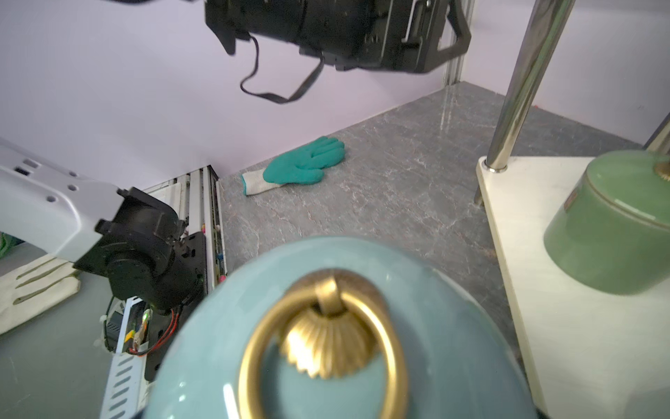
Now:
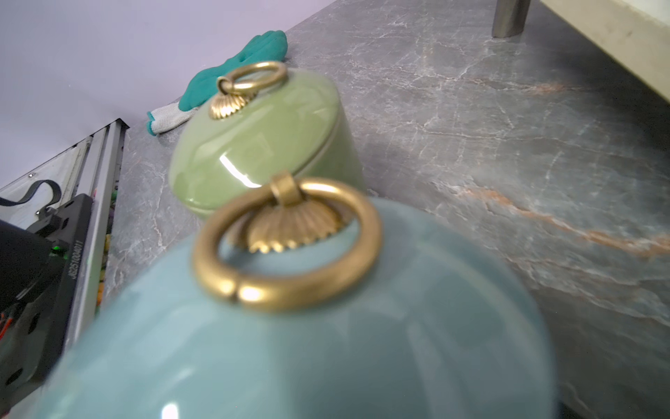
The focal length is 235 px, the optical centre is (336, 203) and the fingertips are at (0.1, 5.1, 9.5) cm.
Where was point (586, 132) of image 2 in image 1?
[501, 289]
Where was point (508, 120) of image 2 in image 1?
[468, 267]
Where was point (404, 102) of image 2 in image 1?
[416, 233]
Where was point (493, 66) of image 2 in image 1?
[469, 226]
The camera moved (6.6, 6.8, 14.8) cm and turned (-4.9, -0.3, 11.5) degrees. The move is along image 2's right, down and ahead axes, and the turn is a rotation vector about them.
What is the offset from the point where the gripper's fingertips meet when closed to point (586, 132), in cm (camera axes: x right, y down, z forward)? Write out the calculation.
Same point in image 1: (501, 289)
Lens distortion: small, but non-square pixels can throw off triangulation
Depth ~ 13.6 cm
Right of the camera ~ 14.5 cm
Down from the camera ~ -3.8 cm
From the fingertips = (right, down, depth) - fingertips = (14.5, -3.8, 13.6) - (0.1, 5.1, 9.5) = (14.4, -8.9, 4.1) cm
Between the fingers? no
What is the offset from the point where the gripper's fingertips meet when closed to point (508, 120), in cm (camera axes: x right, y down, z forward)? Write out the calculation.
Same point in image 1: (468, 267)
Lens distortion: small, but non-square pixels can throw off triangulation
Depth ~ 15.8 cm
Right of the camera ~ 11.6 cm
Down from the camera ~ -5.2 cm
From the fingertips = (right, down, depth) - fingertips = (11.6, -5.2, 15.8) - (0.1, 5.1, 9.5) = (11.5, -10.3, 6.3) cm
Between the fingers? no
